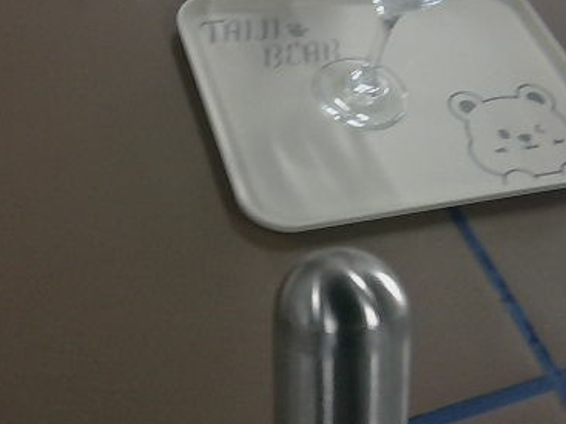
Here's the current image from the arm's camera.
the spot at pixel (198, 398) z distance from camera (centimetres)	38.6
the spot at pixel (258, 185)-the spot at pixel (171, 397) closer to camera	spot at pixel (171, 397)
distance camera to the spot at pixel (312, 278) (centimetres)	11.5
farther from lens, the spot at pixel (372, 31) or the spot at pixel (261, 344)	spot at pixel (372, 31)
measured depth of the spot at pixel (76, 250) (centimetres)	42.2
